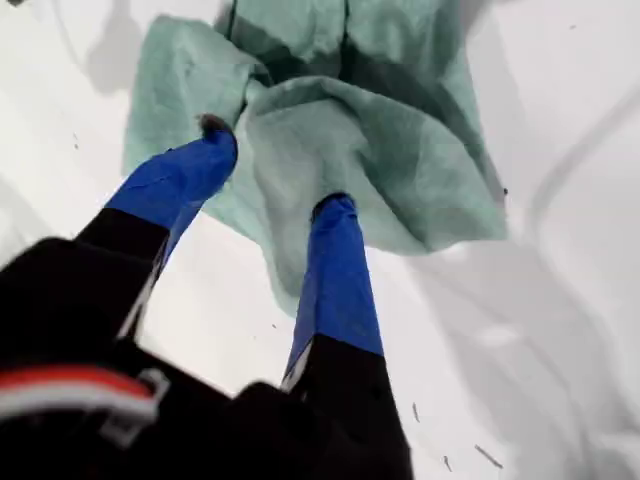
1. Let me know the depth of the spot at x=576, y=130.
It's roughly 22.8 centimetres from the lens.
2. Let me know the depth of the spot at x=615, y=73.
It's roughly 21.2 centimetres from the lens.
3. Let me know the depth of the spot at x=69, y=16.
It's roughly 42.5 centimetres from the lens.
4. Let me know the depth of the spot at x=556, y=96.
It's roughly 22.7 centimetres from the lens.
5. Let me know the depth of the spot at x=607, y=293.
It's roughly 24.4 centimetres from the lens.
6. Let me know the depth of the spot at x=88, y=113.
It's roughly 43.9 centimetres from the lens.
